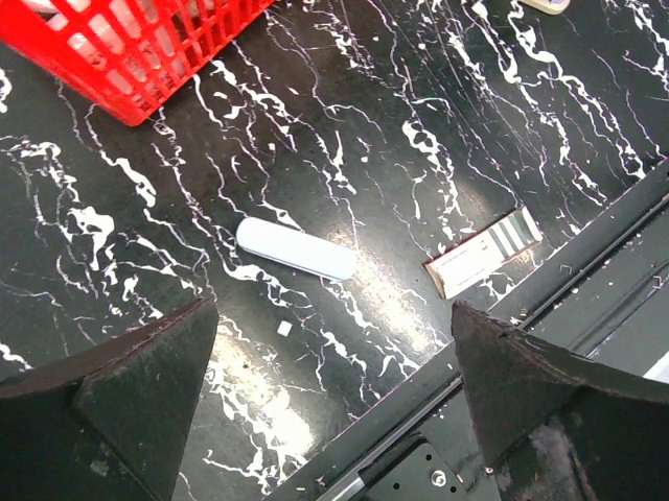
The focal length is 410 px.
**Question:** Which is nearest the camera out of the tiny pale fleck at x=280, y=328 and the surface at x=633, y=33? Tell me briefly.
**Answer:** The tiny pale fleck at x=280, y=328 is the nearer one.

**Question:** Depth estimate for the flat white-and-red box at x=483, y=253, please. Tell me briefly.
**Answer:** About 15.8 inches.

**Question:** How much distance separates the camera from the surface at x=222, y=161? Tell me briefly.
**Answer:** It's roughly 15.0 inches from the lens.

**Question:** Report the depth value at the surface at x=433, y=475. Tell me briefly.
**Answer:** Roughly 15.4 inches from the viewpoint.

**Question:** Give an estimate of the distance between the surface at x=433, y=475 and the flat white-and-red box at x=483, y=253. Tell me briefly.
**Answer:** I get 8.7 inches.

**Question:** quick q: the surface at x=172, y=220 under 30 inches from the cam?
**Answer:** yes

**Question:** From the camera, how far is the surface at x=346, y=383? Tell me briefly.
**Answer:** The surface at x=346, y=383 sits about 15.2 inches away.

